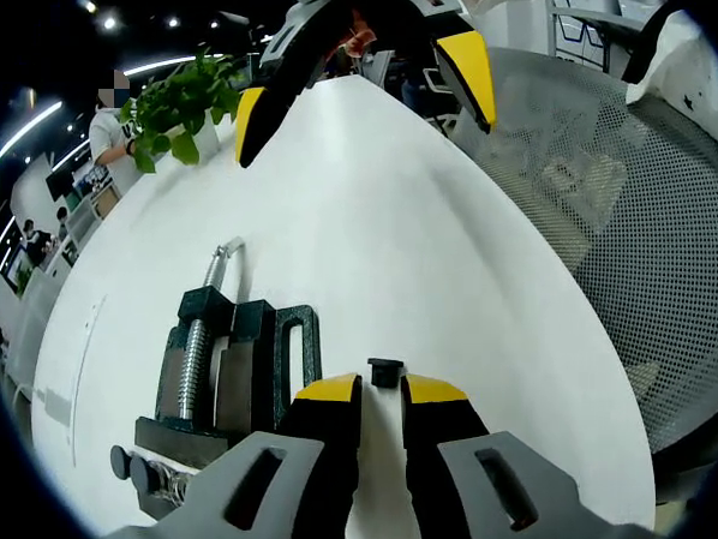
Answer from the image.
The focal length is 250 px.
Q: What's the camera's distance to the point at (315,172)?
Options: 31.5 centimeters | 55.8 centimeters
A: 31.5 centimeters
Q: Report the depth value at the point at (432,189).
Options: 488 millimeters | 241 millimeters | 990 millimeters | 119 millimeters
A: 241 millimeters
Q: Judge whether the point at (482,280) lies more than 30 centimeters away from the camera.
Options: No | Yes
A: No
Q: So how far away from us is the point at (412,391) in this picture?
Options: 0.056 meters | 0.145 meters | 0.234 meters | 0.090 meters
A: 0.090 meters
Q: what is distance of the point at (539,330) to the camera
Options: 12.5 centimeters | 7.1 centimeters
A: 12.5 centimeters
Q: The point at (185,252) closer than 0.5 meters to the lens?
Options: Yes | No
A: Yes
